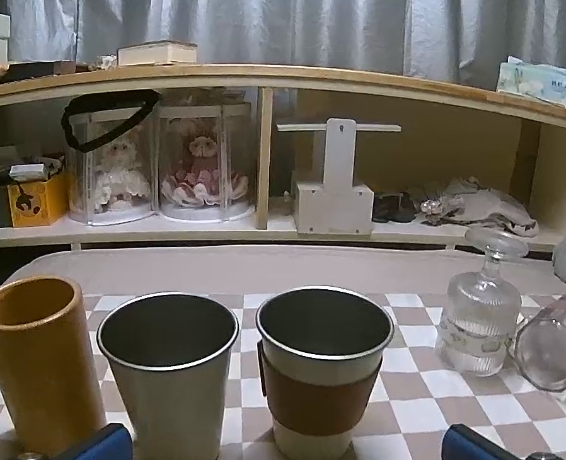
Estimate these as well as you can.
Judging by depth only, is the point at (227, 191) nearer to the viewer than the steel cup @ (170, 369)?

No

camera to the orange cylinder cup @ (43, 363) distance pls
Round it. Tell me briefly.

Depth: 24 cm.

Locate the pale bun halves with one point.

The camera can't see the pale bun halves from here.

Distance from the point at (120, 37) to the brown sleeve @ (322, 408)? Round it. Tell me briefly.

Roughly 103 cm.

